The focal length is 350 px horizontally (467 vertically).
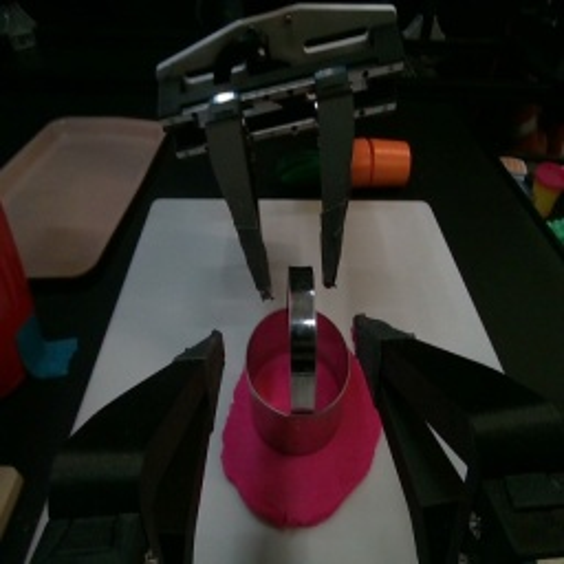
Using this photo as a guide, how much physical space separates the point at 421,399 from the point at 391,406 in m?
0.03

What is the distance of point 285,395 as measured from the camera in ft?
0.64

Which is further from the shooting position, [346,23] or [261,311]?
[261,311]

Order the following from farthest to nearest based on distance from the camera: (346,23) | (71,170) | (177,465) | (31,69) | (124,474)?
(31,69) → (71,170) → (346,23) → (177,465) → (124,474)

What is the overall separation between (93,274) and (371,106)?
21.8 cm

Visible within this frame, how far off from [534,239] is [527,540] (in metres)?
0.29

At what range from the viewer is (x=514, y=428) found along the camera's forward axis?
7.3 cm

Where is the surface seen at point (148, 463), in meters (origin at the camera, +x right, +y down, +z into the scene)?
(-0.028, 0.029, 0.073)

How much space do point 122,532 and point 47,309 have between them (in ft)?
0.73

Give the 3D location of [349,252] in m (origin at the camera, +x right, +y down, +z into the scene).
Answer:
(0.054, -0.018, 0.279)

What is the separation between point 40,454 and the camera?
183 millimetres

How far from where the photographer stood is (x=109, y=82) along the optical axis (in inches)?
18.09

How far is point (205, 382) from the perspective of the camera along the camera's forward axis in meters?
0.12

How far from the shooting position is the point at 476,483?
0.240ft

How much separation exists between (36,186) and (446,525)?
0.39 meters

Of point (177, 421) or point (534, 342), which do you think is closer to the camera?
point (177, 421)

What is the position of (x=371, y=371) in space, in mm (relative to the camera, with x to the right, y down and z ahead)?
(34, 25, 131)

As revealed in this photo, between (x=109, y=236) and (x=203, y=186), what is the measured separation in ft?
0.31

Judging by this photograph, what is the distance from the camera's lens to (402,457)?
0.11 meters

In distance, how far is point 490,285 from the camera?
26.0 cm

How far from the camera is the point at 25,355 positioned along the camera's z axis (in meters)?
0.20

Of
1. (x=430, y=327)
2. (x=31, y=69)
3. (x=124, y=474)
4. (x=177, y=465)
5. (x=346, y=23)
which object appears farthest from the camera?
(x=31, y=69)
